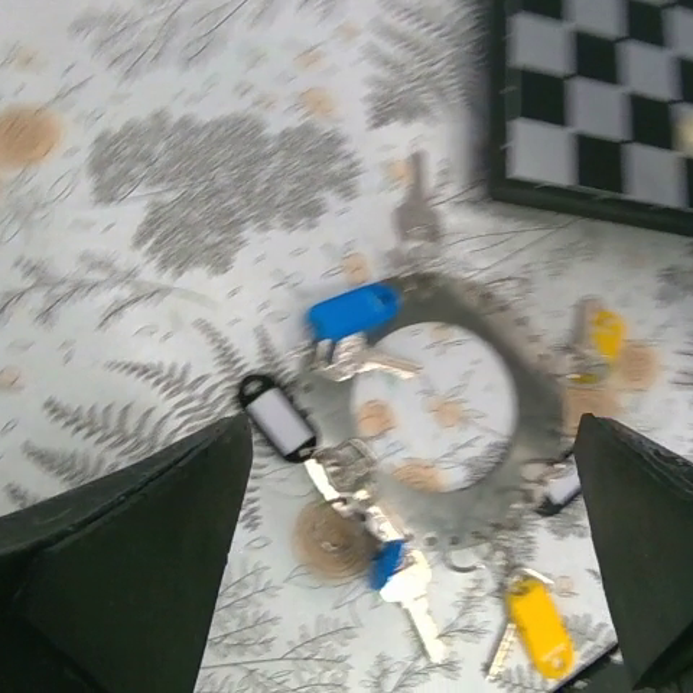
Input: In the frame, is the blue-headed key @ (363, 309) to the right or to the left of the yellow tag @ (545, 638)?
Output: left
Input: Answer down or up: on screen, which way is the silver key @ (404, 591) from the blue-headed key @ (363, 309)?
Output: down
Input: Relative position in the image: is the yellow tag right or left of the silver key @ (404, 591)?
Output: right
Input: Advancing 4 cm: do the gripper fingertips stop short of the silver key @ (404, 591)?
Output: No.
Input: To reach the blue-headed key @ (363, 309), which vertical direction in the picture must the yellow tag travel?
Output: up
